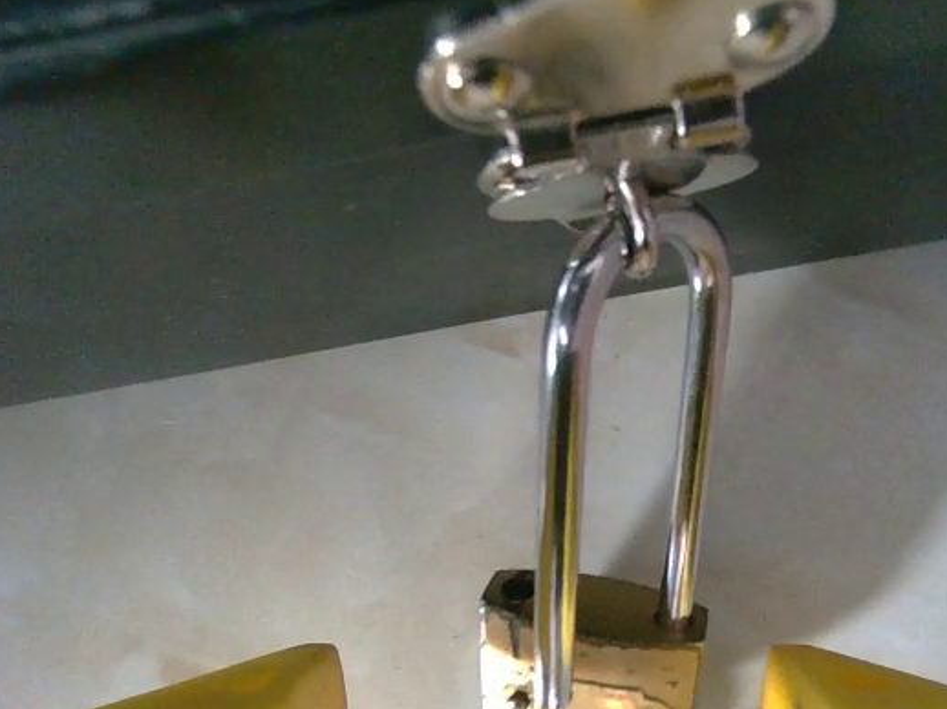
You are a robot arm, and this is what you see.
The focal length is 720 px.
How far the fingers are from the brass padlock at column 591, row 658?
6 mm
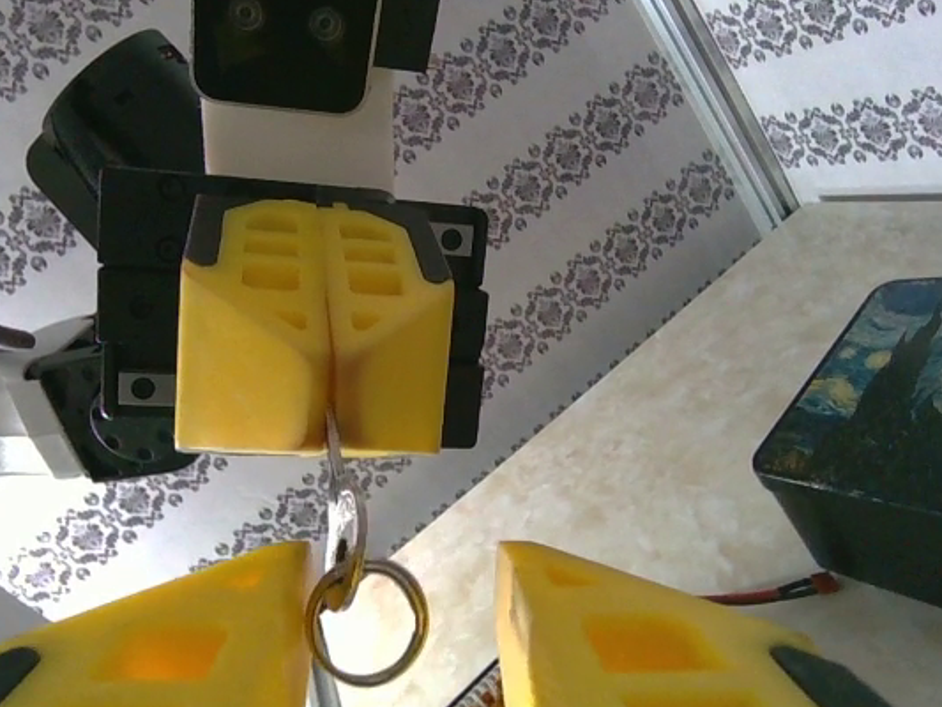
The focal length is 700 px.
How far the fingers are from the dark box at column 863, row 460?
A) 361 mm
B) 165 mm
A
